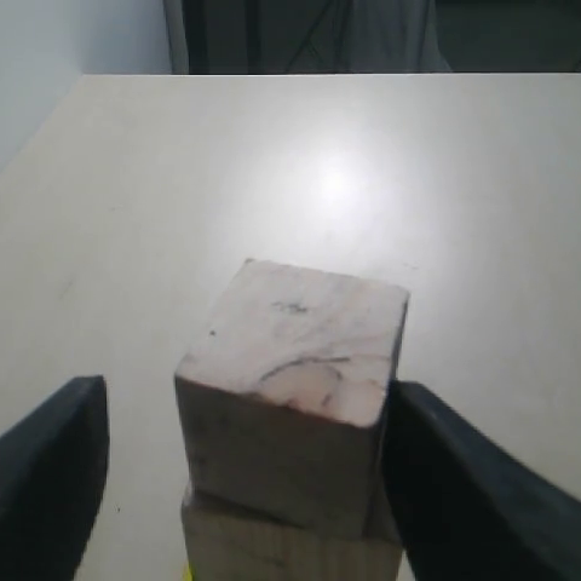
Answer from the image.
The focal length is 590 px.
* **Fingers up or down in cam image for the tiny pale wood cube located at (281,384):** Up.
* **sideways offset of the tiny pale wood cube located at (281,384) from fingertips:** Right 5 mm.
